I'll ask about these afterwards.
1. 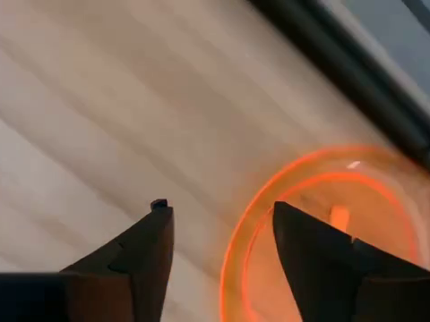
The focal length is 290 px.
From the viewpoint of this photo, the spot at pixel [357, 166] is 0.186 meters away.
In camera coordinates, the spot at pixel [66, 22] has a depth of 0.142 meters.
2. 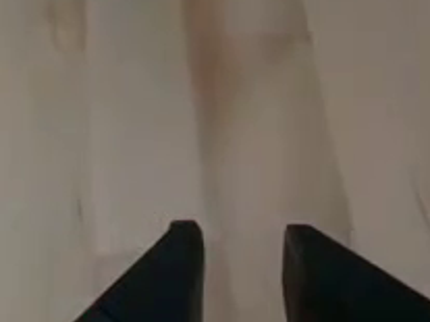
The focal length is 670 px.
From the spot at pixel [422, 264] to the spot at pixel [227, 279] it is 0.068 meters.
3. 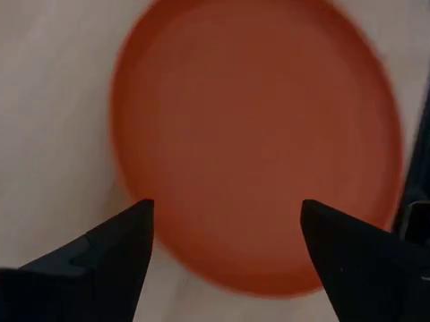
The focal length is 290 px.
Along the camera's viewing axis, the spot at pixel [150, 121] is 0.162 meters out.
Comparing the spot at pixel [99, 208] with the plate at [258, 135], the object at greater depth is the plate at [258, 135].
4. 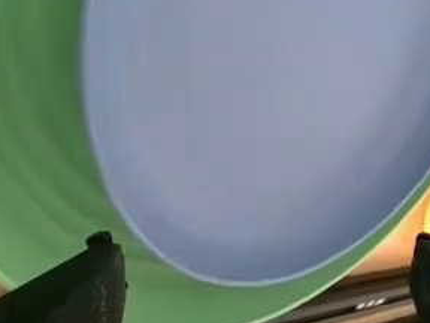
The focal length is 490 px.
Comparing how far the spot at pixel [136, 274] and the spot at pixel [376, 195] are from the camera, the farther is the spot at pixel [376, 195].
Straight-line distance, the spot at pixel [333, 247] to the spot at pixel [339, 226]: 0.010 meters.
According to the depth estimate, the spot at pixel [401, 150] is 0.224 meters from the camera.
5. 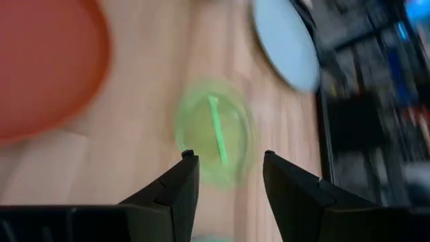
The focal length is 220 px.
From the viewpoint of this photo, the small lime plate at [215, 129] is 0.320 meters away.
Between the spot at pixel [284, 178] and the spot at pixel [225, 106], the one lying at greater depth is the spot at pixel [225, 106].
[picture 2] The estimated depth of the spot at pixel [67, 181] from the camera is 0.256 meters.
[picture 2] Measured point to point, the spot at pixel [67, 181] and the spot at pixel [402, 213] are 0.125 meters apart.
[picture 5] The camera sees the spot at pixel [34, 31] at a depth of 0.194 meters.
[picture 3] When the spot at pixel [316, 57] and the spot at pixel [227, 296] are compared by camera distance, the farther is the spot at pixel [316, 57].
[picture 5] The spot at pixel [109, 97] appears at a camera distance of 0.233 meters.
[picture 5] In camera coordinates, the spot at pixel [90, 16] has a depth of 0.222 meters.
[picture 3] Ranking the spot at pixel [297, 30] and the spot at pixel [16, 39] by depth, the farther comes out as the spot at pixel [297, 30].
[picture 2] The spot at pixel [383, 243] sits 0.240 meters from the camera.
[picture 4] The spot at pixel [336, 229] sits 0.208 meters from the camera.
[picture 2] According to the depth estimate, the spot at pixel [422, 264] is 0.236 meters from the camera.
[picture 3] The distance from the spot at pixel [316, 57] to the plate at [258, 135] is 0.075 meters.
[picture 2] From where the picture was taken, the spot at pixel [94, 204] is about 0.251 meters away.
